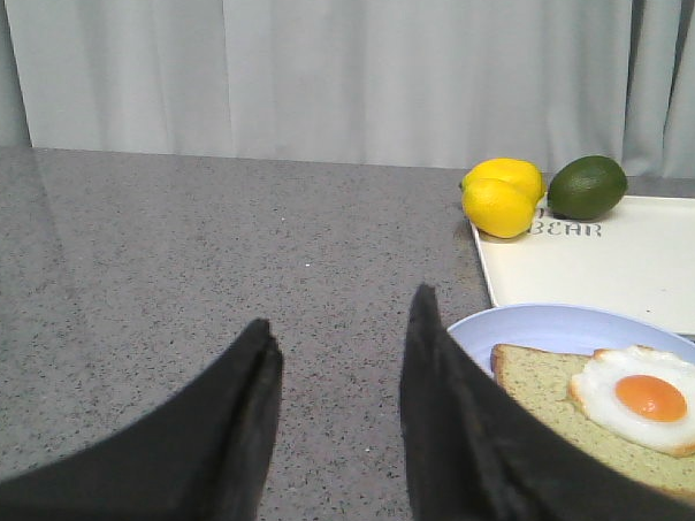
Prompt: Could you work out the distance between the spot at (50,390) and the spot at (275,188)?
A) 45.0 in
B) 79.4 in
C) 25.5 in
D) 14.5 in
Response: D

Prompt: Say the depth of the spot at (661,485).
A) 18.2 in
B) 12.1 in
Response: B

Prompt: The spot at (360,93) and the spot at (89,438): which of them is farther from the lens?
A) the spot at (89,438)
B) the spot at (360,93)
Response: B

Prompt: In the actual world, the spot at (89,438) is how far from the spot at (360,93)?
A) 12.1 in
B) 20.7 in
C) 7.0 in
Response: B

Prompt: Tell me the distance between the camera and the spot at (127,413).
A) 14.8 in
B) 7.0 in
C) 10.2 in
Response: A

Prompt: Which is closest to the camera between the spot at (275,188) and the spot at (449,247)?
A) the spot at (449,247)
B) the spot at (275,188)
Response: A

